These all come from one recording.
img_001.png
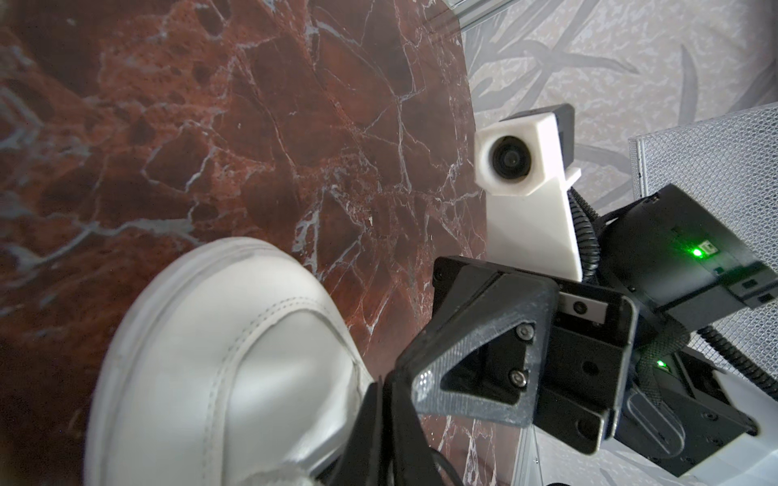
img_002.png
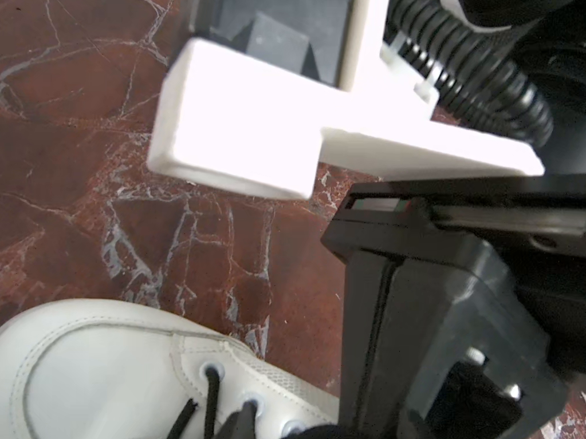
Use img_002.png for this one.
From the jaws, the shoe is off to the left as seen in the photo.
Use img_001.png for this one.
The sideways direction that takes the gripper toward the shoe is left.
